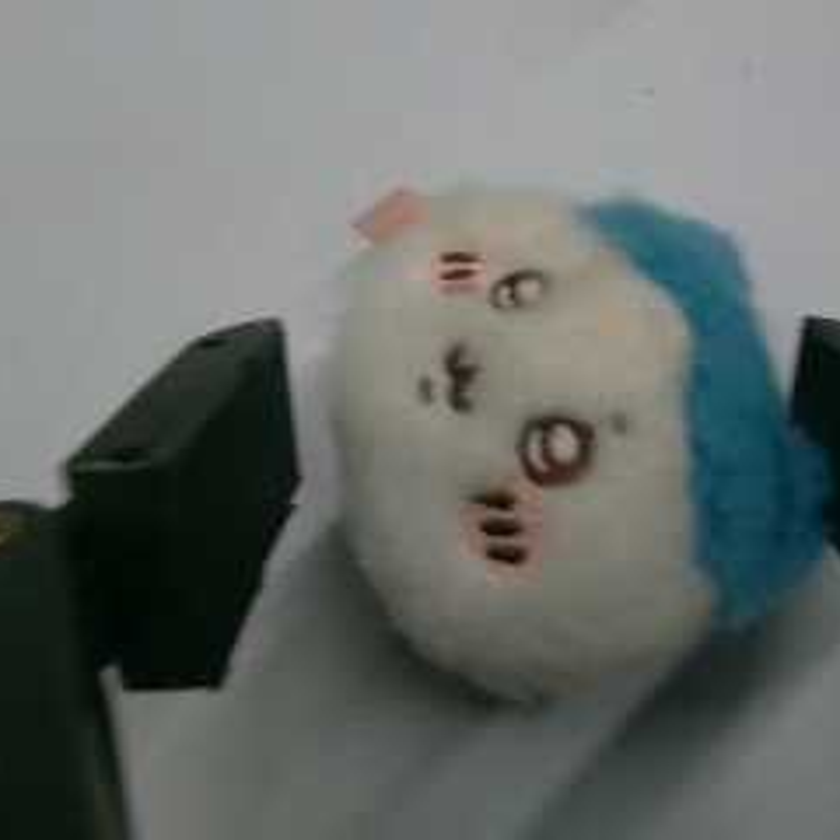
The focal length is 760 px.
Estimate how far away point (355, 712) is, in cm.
10.0
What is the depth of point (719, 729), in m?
0.097
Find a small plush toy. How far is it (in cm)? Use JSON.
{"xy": [558, 449], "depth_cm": 8.7}
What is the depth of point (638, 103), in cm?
14.3
